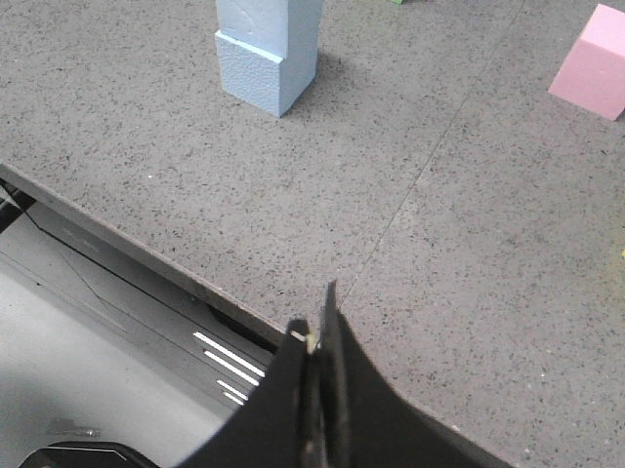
Behind point (546, 413), at a greater camera distance, sits point (106, 114), by 10.3 centimeters.
Taking depth into account, point (546, 413) and point (174, 448) are 100.5 centimeters apart.
By my estimate, point (105, 399) is 115.5 centimeters from the camera.
Measured point to point, point (106, 114) and point (34, 356) are 103.4 centimeters apart.
Seen from the camera, point (247, 210) lies at a depth of 36.3 centimeters.
In the depth comparison of point (174, 448) and point (260, 31), the closer one is point (260, 31).
